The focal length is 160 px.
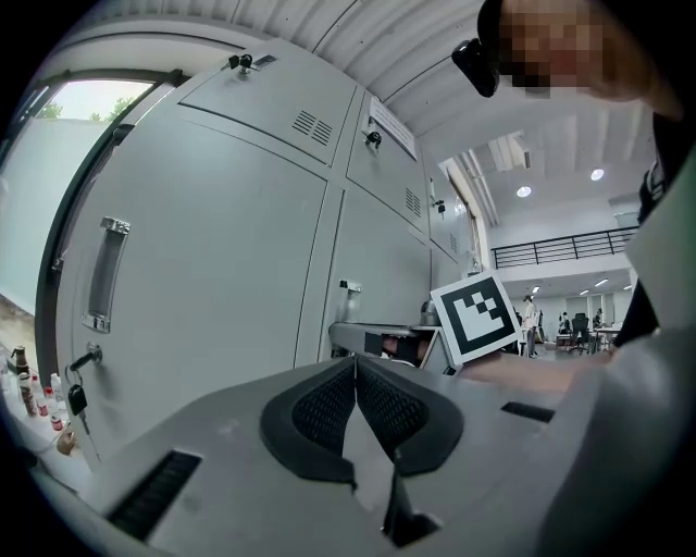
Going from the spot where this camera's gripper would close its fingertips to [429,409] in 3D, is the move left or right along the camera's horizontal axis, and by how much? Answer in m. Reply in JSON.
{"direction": "right", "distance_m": 0.021}

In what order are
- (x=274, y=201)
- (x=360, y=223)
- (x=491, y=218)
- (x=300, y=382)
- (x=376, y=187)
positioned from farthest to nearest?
(x=491, y=218), (x=376, y=187), (x=360, y=223), (x=274, y=201), (x=300, y=382)

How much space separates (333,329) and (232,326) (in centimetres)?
11.5

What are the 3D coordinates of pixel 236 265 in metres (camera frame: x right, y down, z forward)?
(-0.116, -0.012, 0.149)

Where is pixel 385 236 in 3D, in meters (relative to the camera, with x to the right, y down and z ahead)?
(0.066, -0.077, 0.298)

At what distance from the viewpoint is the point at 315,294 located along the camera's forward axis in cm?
20.2

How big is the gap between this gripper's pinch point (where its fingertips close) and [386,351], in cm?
5.7

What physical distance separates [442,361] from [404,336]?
0.041 m

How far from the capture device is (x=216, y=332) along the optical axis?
0.429 ft

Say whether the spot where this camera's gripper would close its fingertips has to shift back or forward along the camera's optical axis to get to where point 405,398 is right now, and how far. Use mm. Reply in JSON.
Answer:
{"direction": "back", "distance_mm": 51}

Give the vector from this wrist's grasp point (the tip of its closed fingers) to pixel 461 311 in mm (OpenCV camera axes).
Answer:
(84, -26, 8)

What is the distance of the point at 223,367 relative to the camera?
129 millimetres

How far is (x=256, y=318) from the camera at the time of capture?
0.512 feet

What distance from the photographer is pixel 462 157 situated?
3.178 m

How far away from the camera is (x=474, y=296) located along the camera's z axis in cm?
11.9

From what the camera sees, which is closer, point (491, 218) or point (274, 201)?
point (274, 201)

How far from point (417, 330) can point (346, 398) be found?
0.085 m

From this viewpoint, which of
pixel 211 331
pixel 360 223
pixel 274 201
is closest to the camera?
pixel 211 331

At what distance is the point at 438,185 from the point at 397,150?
0.267m

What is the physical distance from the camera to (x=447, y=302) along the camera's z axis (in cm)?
12.5

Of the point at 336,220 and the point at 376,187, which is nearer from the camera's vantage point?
the point at 336,220

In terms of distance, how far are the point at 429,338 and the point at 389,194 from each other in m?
0.302

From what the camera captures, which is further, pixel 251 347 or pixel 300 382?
pixel 251 347

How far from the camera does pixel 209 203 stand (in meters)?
0.132

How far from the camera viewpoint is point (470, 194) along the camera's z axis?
13.219 ft

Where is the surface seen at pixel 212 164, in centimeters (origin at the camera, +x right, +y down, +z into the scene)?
(-15.6, -12.8, 13.1)

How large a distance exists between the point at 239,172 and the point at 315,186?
0.102 m
